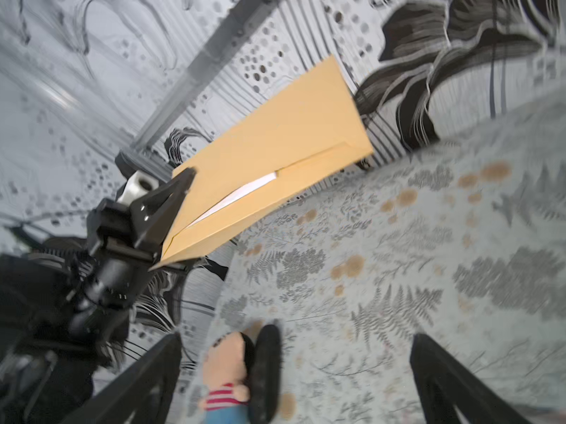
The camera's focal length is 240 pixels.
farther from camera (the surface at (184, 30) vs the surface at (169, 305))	surface at (169, 305)
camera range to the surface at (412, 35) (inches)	16.0
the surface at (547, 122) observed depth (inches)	14.3
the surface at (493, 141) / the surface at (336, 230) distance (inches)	13.3
